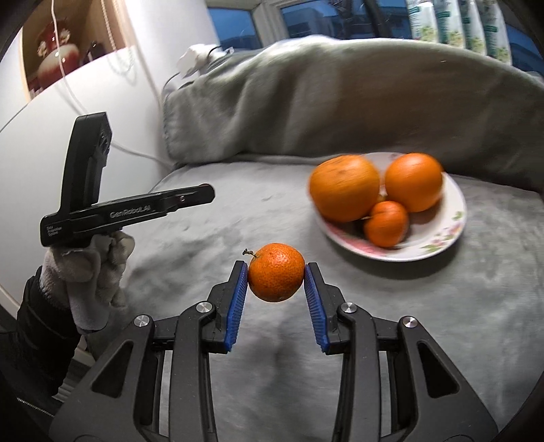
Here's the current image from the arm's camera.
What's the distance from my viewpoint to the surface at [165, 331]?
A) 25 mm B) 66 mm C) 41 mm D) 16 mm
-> B)
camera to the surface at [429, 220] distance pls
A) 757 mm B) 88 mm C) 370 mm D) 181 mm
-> D)
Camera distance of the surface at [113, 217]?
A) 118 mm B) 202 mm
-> A)
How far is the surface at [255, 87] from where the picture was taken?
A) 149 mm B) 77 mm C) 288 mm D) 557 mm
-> C)
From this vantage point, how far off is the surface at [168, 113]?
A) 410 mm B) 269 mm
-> A)
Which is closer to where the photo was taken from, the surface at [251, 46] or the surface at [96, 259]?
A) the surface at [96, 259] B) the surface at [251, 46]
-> A)
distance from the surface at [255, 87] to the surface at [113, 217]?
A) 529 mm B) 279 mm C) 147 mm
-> B)
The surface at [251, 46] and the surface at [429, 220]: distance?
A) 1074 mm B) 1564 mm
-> A)
